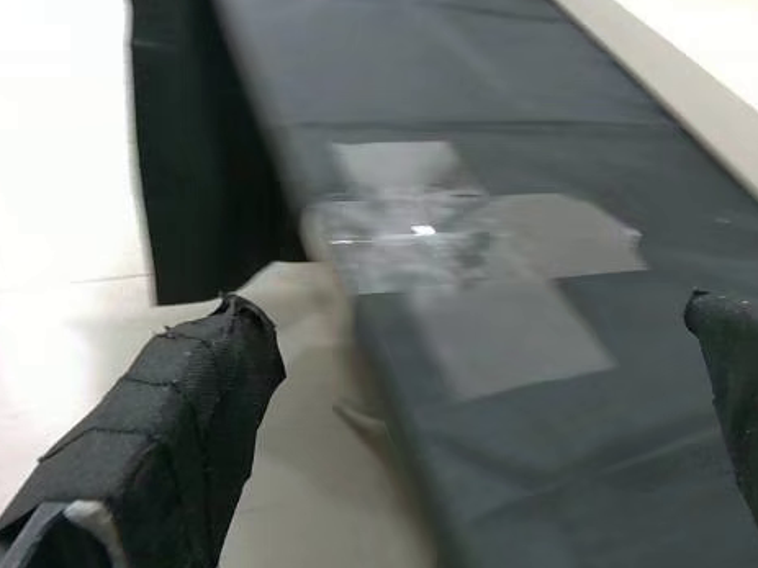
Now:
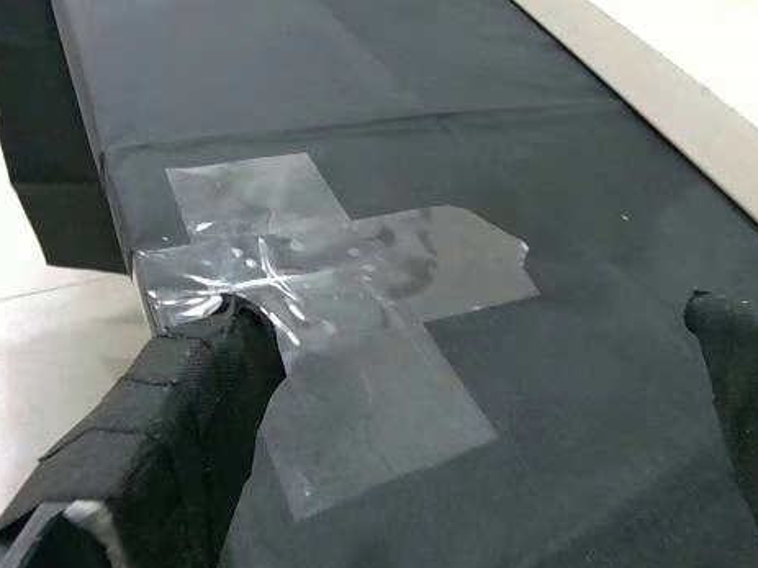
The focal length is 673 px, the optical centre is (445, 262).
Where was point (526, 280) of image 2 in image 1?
[638, 258]
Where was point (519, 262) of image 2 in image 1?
[633, 244]
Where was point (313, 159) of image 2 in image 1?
[453, 147]
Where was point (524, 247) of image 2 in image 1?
[638, 234]
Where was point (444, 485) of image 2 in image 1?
[573, 395]
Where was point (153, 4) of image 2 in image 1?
[308, 12]
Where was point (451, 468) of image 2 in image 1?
[578, 384]
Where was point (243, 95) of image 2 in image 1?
[389, 91]
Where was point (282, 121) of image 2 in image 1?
[423, 115]
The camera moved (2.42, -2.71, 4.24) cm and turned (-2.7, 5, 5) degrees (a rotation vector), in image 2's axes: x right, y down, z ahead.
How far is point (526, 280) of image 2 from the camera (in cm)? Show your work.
Same point in image 1: (638, 258)
Lens distortion: small
Without the rotation = (638, 258) rotated by (2.7, -5, -5) degrees = (574, 213)
Shift in y = 213 - 280 = -67 px
Pixels from centre = 213 - 262 = -49 px
Depth = (focal length · move down - pixels from centre · move ahead) / shift = (673 · (-2.71) - (-49) · 4.24) / (-67) = (-1823.83 - (-207.76)) / (-67) = -1616.07 / (-67) = 24.1 cm
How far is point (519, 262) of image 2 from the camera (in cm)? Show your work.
Same point in image 1: (633, 244)
Lens distortion: small
Without the rotation = (633, 244) rotated by (2.7, -5, -5) degrees = (568, 199)
Shift in y = 199 - 262 = -63 px
Pixels from centre = 199 - 262 = -63 px
Depth = (focal length · move down - pixels from centre · move ahead) / shift = (673 · (-2.71) - (-63) · 4.24) / (-63) = (-1823.83 - (-267.12)) / (-63) = -1556.71 / (-63) = 24.7 cm
